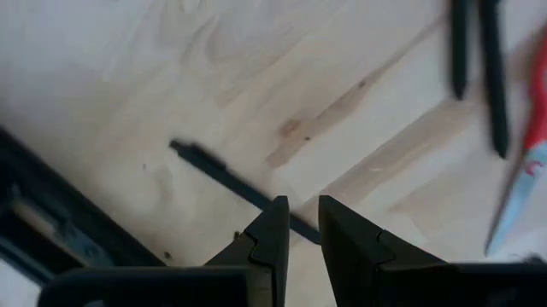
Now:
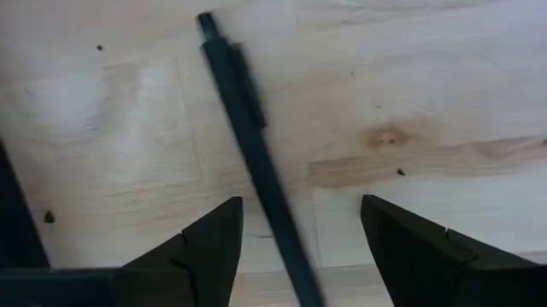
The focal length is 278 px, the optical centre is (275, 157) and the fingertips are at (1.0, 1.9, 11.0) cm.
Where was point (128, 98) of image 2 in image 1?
[168, 180]
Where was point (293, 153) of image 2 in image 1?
[252, 161]
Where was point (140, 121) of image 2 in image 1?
[180, 187]
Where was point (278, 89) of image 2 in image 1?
[227, 141]
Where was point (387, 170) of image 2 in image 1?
[301, 140]
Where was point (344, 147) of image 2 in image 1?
[275, 142]
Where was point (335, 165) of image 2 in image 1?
[277, 153]
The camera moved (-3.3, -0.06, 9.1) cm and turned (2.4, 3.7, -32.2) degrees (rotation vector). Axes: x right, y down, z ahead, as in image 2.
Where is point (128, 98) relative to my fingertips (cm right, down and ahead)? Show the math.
Match in image 1: (168, 180)
Lens distortion: small
Without the rotation = (168, 180) rotated by (-2.4, -3.7, 32.2) degrees = (149, 125)
Parallax in y = 125 − 98 = 27 px
Pixels from centre = 125 − 157 = -32 px
Depth = (focal length × move down − pixels from centre × move ahead) / parallax = (278 × (-0.06) − (-32) × 9.1) / 27 = (-16.68 − (-291.2)) / 27 = 274.52 / 27 = 10.2 cm
Right of the camera = (x − centre x) × depth / focal length = (128 − 275) × 10.2 / 278 = -5.4 cm
Down from the camera = (y − centre y) × depth / focal length = (98 − 157) × 10.2 / 278 = -2.2 cm
From the fingertips = (right, down, depth) − fingertips = (-5.4, -2.2, 10.2) − (1.0, 1.9, 11.0) = (-6.4, -4.1, -0.8) cm
Between the fingers? no
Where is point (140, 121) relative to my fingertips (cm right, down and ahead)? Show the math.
Match in image 1: (180, 187)
Lens distortion: small
Without the rotation = (180, 187) rotated by (-2.4, -3.7, 32.2) degrees = (156, 137)
Parallax in x = 156 − 140 = 16 px
Pixels from centre = 156 − 275 = -119 px
Depth = (focal length × move right − pixels from centre × move ahead) / parallax = (278 × (-3.3) − (-119) × 9.1) / 16 = (-917.4 − (-1082.9)) / 16 = 165.5 / 16 = 10.3 cm
Right of the camera = (x − centre x) × depth / focal length = (140 − 275) × 10.3 / 278 = -5.0 cm
Down from the camera = (y − centre y) × depth / focal length = (121 − 157) × 10.3 / 278 = -1.3 cm
From the fingertips = (right, down, depth) − fingertips = (-5.0, -1.3, 10.3) − (1.0, 1.9, 11.0) = (-6.0, -3.2, -0.7) cm
Between the fingers? no
